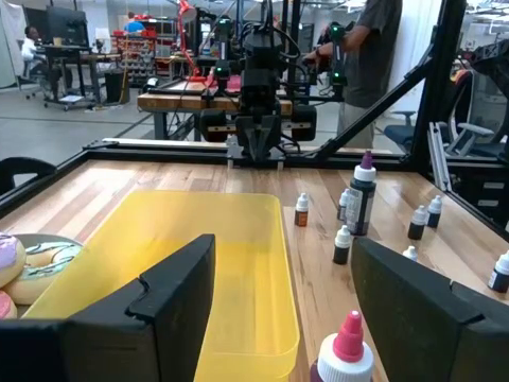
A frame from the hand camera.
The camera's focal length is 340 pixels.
The yellow tray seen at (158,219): left or right of the hand?

Left

Is the white cap seen at (505,266) found on the right side of the jaws from the camera's view?

Yes

Let me know the depth of the yellow tray.

About 44.6 centimetres

Which way is the pink-capped bottle seen at (345,362) from the gripper, left or right?

Right

Tool tip moves 10 centimetres along its heading. Still short of the white cap seen at (505,266) afterwards?

Yes

Along the approach direction, how far is the pink-capped bottle seen at (345,362) past the fingertips?

About 4.2 centimetres

